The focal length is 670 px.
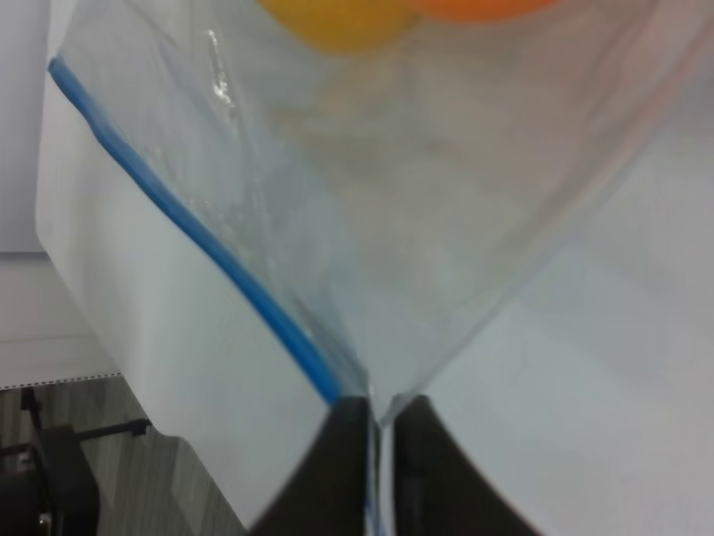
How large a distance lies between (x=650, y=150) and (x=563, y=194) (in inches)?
1.16

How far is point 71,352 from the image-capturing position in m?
1.24

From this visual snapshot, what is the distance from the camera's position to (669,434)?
0.17 metres

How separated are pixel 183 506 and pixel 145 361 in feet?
4.54

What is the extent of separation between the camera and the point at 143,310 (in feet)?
1.52

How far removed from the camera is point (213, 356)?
0.38 metres

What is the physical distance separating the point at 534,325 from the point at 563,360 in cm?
1.4

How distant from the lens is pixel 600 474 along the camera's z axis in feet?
0.61

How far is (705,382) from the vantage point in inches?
6.39

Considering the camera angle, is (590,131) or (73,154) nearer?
(590,131)

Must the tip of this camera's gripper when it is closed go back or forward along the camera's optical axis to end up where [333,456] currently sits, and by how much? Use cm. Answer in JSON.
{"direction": "back", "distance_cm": 2.6}

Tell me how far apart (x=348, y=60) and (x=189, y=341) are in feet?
0.67

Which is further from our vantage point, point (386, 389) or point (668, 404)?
point (386, 389)

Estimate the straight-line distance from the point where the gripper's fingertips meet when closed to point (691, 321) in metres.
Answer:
0.09

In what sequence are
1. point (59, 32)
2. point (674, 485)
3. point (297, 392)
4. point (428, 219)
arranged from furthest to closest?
1. point (59, 32)
2. point (297, 392)
3. point (428, 219)
4. point (674, 485)

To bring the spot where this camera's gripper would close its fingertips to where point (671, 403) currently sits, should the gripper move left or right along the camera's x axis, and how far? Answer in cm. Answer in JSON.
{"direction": "right", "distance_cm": 7.4}

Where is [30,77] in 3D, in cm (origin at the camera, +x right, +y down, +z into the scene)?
(-32.4, -19.4, 68.0)

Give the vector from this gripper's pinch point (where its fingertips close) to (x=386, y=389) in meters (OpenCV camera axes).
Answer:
(0.008, 0.015, 0.144)

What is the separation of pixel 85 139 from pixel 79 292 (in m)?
0.13

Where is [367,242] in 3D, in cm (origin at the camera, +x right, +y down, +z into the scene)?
(0.5, -1.2, 27.7)

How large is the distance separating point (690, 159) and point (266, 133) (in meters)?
0.21

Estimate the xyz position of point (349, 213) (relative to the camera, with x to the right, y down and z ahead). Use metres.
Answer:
(-0.002, -0.025, 0.286)

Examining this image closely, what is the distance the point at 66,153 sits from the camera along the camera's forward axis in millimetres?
609

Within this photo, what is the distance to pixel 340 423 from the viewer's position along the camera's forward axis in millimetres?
103

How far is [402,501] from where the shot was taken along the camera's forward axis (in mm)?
100

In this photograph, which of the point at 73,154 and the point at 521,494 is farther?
the point at 73,154

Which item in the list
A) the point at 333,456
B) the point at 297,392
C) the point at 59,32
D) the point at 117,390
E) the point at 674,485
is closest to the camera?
the point at 333,456
